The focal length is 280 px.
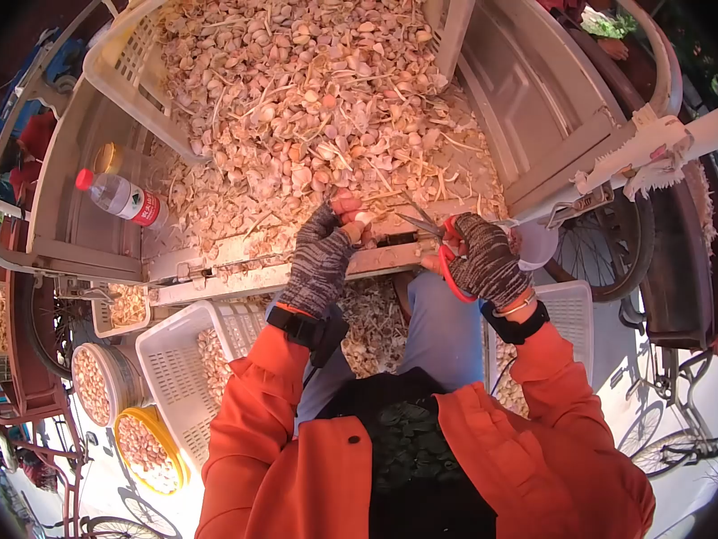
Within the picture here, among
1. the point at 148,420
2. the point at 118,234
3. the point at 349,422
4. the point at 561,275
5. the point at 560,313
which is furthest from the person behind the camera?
the point at 561,275

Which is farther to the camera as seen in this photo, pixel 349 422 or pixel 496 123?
pixel 496 123

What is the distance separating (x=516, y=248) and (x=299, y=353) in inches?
35.51

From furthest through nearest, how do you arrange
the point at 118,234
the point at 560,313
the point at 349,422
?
the point at 560,313 → the point at 118,234 → the point at 349,422

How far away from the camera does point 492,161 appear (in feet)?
1.452

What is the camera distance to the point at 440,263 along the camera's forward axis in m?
0.325

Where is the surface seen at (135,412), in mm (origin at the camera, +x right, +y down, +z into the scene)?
(-717, 453, 572)

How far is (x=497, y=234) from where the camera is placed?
0.307m

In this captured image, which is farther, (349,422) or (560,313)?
(560,313)

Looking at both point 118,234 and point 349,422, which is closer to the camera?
point 349,422

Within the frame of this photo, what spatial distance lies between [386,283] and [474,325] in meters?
0.441

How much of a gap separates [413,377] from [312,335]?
0.217 metres

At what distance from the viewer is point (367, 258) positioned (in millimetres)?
441

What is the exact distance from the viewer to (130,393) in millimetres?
665

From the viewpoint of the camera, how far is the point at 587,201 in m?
0.243

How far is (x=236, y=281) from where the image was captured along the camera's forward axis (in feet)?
1.484

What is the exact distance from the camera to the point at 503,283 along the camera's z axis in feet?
0.971

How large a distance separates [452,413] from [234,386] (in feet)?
0.795

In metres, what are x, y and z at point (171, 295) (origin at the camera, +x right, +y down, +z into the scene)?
(-0.375, 0.050, 0.457)

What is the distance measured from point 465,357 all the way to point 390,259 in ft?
0.687

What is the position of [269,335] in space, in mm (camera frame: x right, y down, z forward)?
(-104, 76, 302)

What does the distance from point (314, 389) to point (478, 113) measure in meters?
0.598

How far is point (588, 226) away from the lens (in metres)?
0.638
